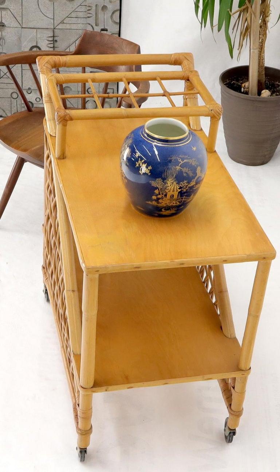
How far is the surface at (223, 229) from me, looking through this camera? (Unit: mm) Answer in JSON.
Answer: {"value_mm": 1705}
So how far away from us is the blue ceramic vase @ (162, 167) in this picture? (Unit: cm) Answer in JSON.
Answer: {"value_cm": 162.1}
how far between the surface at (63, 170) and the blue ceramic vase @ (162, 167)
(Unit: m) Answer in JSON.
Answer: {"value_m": 0.281}
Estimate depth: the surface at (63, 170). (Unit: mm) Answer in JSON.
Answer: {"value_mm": 1814}
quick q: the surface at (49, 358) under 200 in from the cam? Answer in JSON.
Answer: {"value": true}
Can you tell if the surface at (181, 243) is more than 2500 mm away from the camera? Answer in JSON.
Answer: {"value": false}
